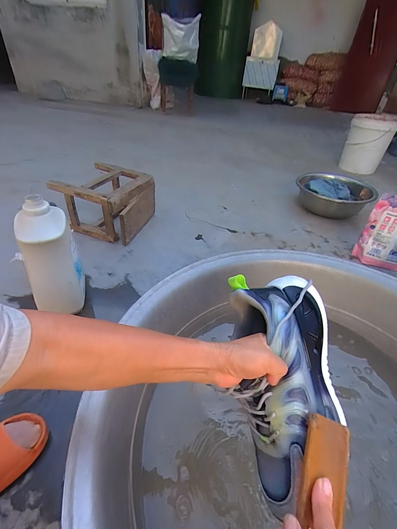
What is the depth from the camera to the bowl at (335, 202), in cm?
132.8
